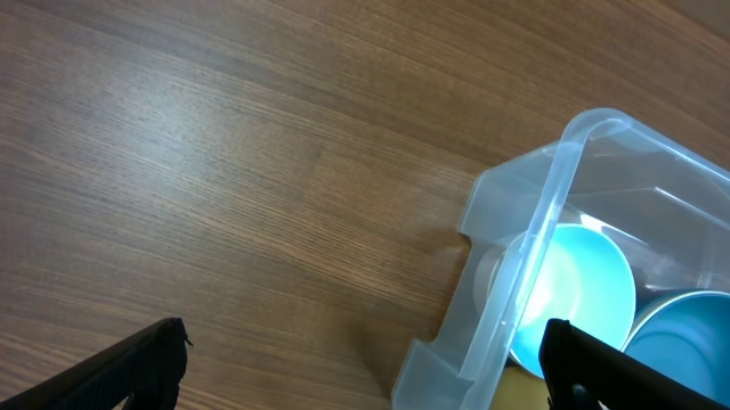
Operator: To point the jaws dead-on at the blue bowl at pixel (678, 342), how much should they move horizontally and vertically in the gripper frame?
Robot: 29.5 centimetres to the right and 19.5 centimetres down
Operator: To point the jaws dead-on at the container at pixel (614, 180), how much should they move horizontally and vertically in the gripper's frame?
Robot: 18.7 centimetres to the right and 3.2 centimetres down
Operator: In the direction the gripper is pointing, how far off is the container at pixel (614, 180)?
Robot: 18.6 centimetres
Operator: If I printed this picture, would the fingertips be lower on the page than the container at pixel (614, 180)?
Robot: yes
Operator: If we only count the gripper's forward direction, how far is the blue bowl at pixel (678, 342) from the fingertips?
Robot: 18.4 centimetres
